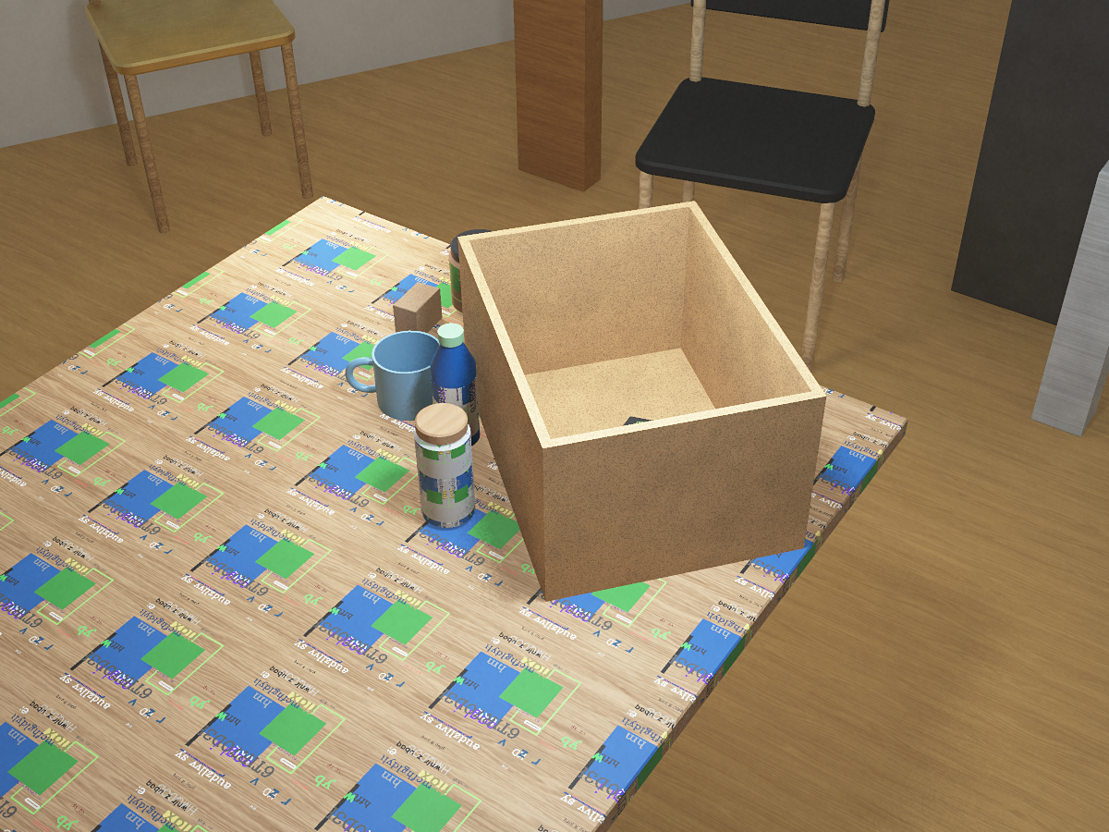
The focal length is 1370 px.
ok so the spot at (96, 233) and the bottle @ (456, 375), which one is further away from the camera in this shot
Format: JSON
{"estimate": "spot at (96, 233)"}

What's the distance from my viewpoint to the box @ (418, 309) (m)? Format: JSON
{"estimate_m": 1.82}

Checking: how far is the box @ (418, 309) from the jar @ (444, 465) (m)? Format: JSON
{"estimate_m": 0.38}

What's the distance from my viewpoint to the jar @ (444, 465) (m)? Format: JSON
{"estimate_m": 1.51}

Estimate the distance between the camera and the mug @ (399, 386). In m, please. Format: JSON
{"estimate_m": 1.69}

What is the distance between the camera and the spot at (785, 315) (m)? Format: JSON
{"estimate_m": 3.19}

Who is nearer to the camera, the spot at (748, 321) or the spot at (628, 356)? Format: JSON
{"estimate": "spot at (748, 321)"}

